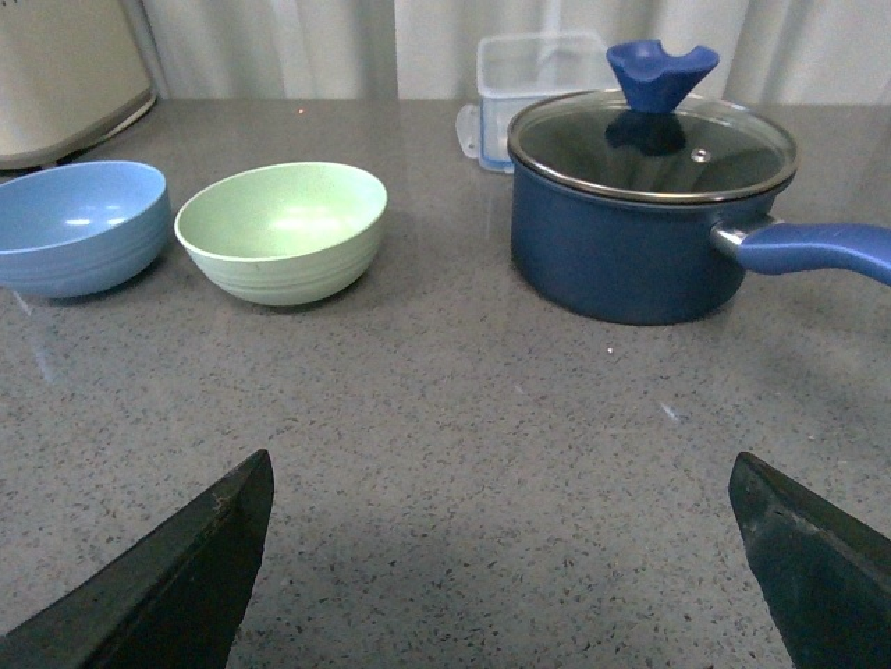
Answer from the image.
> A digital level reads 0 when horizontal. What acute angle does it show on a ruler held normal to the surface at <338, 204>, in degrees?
Roughly 21°
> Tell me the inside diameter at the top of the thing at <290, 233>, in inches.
Roughly 5 in
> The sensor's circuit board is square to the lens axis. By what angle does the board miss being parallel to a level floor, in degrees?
Roughly 51°
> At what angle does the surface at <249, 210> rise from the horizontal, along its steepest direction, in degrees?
Roughly 72°
